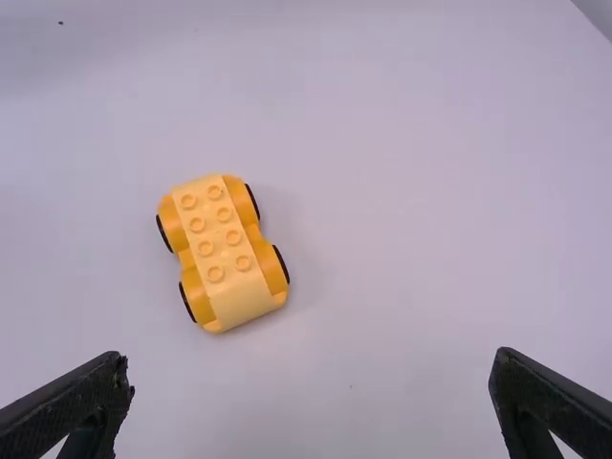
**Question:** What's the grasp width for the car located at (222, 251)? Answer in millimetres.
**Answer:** 52

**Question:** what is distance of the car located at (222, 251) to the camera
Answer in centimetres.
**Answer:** 20.5

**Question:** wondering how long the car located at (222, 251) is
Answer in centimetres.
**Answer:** 8.8

